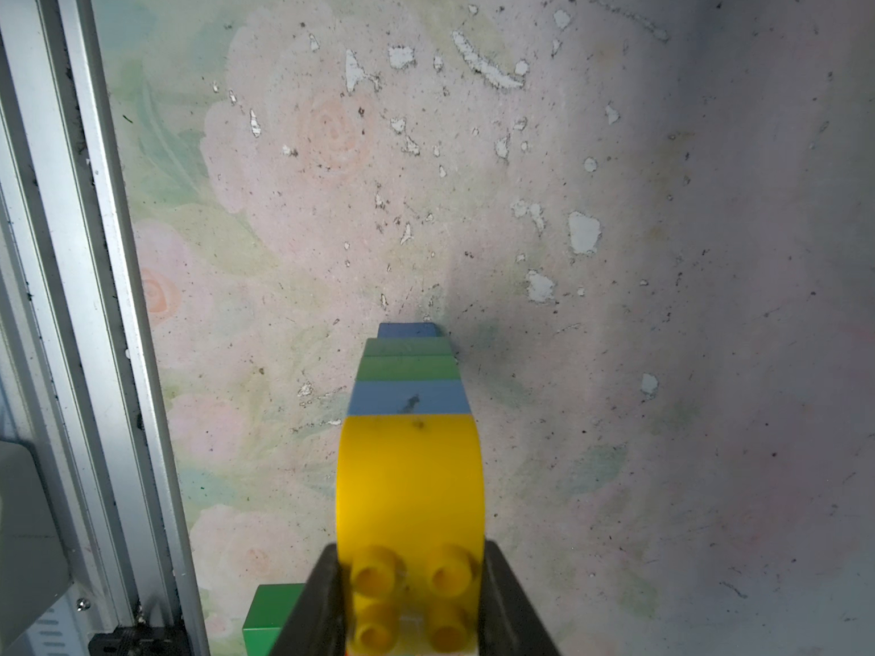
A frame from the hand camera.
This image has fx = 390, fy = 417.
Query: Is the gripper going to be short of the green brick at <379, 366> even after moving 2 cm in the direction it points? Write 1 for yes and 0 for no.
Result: 1
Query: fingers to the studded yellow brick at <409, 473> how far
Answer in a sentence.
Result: I'd put it at 2.6 cm.
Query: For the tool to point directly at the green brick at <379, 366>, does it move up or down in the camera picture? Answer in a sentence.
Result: Move the hand up.
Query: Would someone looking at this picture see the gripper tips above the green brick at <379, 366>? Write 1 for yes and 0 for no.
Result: 0.
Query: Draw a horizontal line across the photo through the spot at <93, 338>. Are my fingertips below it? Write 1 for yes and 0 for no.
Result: 1.
